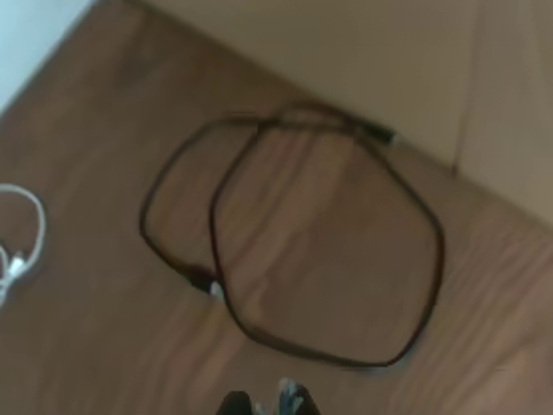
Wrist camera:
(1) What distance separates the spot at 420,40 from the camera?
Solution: Somewhere near 40.9 cm.
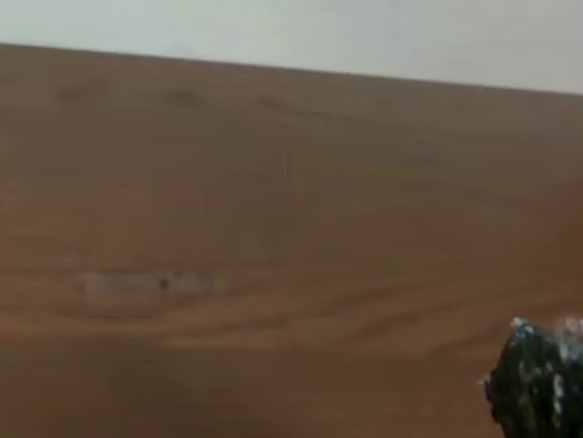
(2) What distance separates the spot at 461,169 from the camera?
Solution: Somewhere near 55.1 cm.
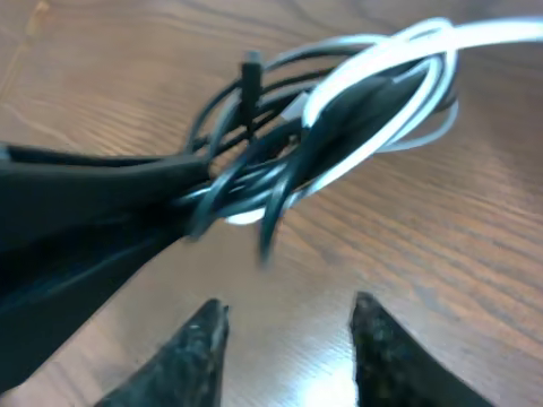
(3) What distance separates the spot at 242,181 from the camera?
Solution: Somewhere near 10.6 cm.
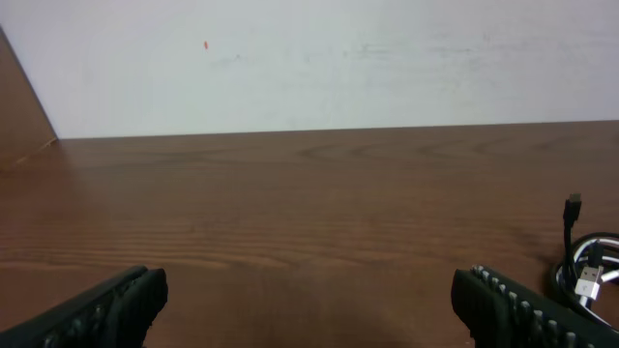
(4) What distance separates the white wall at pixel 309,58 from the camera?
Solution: Somewhere near 55.6 cm.
